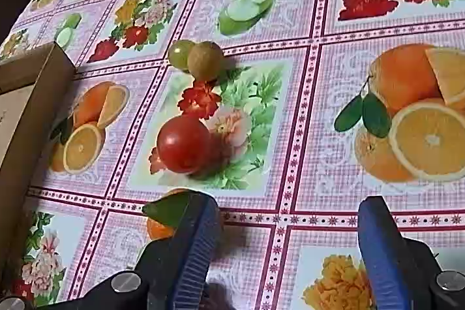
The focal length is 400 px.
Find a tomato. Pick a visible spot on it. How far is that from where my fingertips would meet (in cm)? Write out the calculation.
Where the fingertips would meet: at (286, 213), depth ≈ 12.9 cm
Tomato: at (182, 140), depth ≈ 21.2 cm
Forward = object depth − fingertip depth = 21.2 − 12.9 = 8.3 cm
Right of the fingertips ≈ -5.5 cm
Down from the fingertips ≈ -1.6 cm
Straight-line distance = √(forward² + right² + down²) = √(8.3² + (-5.5)² + (-1.6)²) = 10.1 cm
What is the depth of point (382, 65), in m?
0.23
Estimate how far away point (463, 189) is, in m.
0.17
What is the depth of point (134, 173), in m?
0.24
